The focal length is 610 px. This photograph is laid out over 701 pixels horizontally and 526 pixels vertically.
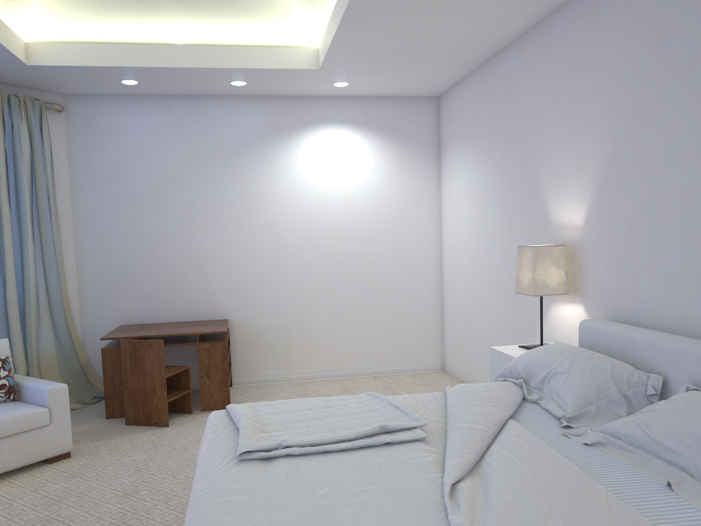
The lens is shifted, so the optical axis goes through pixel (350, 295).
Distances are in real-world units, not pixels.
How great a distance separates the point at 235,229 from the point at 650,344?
363 cm

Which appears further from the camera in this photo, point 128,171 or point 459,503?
point 128,171

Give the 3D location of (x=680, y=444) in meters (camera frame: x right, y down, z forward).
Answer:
(1.00, 0.45, 1.83)

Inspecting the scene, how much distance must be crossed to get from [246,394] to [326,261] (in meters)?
1.35

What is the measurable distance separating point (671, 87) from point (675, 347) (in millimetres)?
1093

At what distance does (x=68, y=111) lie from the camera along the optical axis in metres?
4.94

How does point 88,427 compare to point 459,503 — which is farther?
point 88,427

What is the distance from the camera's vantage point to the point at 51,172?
188 inches

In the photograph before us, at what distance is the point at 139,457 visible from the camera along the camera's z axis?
3.62m

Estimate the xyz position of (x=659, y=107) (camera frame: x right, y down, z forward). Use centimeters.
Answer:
(134, -81, 262)

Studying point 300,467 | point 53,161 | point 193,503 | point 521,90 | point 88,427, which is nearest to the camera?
point 193,503

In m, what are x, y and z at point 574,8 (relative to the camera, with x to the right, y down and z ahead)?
(1.19, -1.53, 3.23)

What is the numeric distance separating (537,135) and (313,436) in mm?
2475

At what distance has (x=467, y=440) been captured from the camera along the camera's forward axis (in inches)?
80.2

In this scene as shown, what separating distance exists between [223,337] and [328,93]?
7.39 ft

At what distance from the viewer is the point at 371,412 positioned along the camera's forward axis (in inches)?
96.7

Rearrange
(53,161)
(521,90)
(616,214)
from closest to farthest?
(616,214), (521,90), (53,161)

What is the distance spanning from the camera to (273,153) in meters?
5.25

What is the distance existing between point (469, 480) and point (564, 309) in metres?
1.97

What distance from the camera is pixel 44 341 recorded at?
476 centimetres

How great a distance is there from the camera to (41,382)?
3.66m

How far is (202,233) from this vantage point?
17.1 ft
